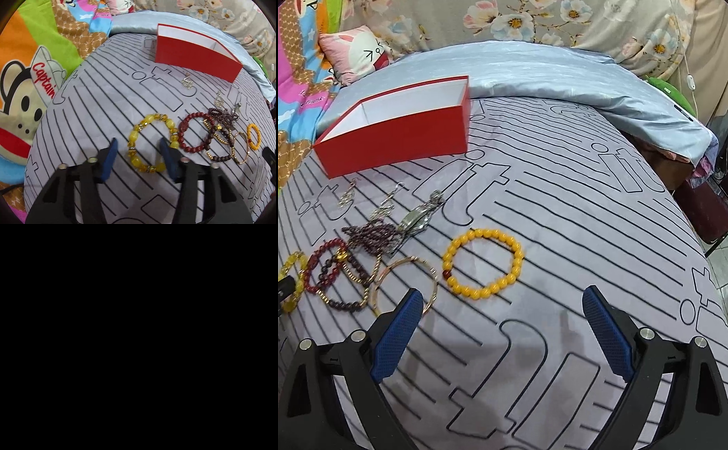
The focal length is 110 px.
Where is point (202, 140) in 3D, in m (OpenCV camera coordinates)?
(0.090, 0.040, 0.125)

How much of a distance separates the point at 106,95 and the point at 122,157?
0.318 ft

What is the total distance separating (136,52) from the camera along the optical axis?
24.2 centimetres

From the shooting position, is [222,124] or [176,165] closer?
[176,165]

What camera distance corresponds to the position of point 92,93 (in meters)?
0.16

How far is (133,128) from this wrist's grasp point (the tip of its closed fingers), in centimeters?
1.5

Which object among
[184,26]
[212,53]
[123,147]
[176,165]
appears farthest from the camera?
[184,26]

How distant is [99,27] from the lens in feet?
1.00

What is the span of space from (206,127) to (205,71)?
14.6 centimetres

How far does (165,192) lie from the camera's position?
0.09 m

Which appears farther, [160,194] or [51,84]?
[51,84]

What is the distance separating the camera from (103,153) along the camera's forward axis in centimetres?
8.6

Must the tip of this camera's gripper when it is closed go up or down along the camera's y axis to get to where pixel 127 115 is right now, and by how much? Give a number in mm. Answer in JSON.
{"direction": "up", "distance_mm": 30}

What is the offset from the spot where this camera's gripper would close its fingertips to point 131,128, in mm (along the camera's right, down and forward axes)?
(-8, -13, 4)

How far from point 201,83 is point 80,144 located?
23.9 centimetres

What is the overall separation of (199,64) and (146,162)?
0.734 ft

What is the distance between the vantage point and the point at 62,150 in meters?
0.11

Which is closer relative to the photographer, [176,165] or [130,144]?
[176,165]

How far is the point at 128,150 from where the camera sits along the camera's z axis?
0.12 meters

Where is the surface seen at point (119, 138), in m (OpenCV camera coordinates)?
(-0.023, 0.033, 0.128)

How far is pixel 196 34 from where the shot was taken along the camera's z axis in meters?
0.25

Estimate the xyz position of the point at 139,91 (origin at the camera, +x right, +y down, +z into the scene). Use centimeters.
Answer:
(0.3, -3.3, 16.7)

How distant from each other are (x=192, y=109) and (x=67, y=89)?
22.8 cm

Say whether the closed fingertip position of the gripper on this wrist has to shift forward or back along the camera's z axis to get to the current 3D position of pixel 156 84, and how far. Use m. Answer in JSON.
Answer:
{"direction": "forward", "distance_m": 0.047}

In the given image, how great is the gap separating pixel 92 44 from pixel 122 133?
0.35 metres

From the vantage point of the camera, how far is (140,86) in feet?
0.57

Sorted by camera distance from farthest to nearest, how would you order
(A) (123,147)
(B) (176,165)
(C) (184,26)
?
(C) (184,26) → (A) (123,147) → (B) (176,165)
